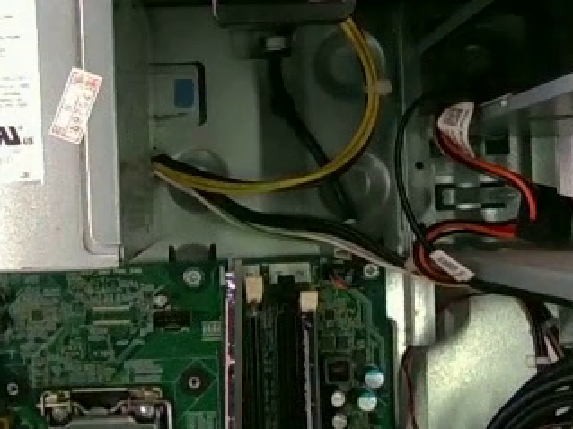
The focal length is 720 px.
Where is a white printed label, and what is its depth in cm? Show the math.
Pixel: (70, 124)
Edges: (65, 138), (87, 71)
Apparent size = √((87 - 65)² + (138 - 71)²) = 71 px
True size ≈ 1.5 cm
Distance = focal length · true size / apparent size = 720 · 1.5 / 71 = 15.2 cm
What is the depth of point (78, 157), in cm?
15.1
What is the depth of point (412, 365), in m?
0.304
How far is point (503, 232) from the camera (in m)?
0.229
